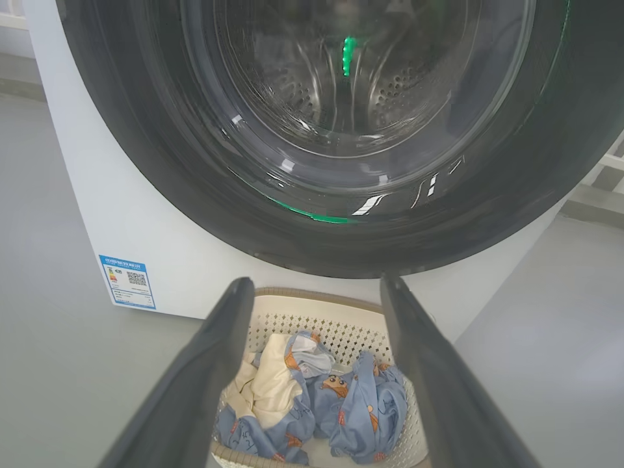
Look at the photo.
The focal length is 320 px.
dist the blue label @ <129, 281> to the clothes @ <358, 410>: 0.387m.
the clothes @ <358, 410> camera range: 0.395m.
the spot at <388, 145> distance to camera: 0.378m.
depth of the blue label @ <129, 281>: 0.495m.
